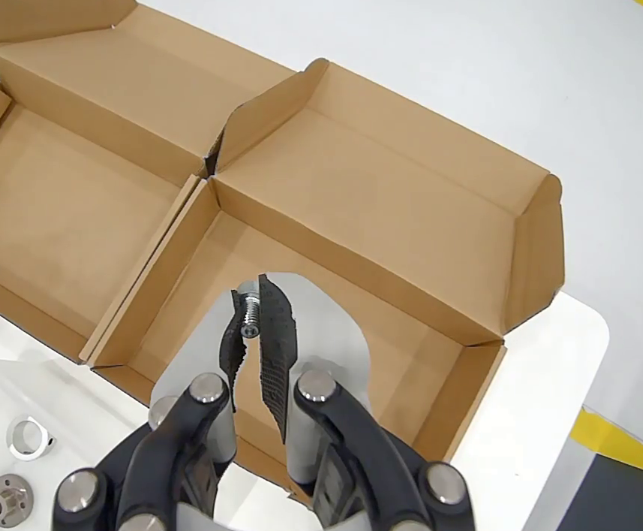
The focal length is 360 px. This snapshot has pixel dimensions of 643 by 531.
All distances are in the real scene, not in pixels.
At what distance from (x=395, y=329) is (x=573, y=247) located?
1084mm

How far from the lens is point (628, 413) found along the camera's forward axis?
1.111 meters

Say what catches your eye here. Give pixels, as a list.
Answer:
- small threaded screw (250, 314)

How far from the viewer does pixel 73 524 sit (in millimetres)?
54

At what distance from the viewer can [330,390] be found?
3.24 inches

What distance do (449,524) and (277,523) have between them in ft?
1.173

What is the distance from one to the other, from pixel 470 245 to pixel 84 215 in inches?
17.11

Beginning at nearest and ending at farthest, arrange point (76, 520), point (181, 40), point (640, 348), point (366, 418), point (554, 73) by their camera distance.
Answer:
1. point (76, 520)
2. point (366, 418)
3. point (181, 40)
4. point (640, 348)
5. point (554, 73)

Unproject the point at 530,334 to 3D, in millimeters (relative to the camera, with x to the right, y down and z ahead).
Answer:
(221, 75, 401)

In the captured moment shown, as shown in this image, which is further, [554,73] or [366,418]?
[554,73]

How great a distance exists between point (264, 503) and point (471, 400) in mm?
229

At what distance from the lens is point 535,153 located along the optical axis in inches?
49.22

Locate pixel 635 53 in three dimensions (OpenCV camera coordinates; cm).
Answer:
(108.3, -73.1, 131.9)

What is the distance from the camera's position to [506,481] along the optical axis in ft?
1.195

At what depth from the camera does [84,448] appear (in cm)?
34.0

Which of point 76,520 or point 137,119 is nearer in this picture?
point 76,520

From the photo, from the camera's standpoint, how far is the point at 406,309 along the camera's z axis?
0.384m

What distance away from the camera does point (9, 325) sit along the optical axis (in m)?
0.362
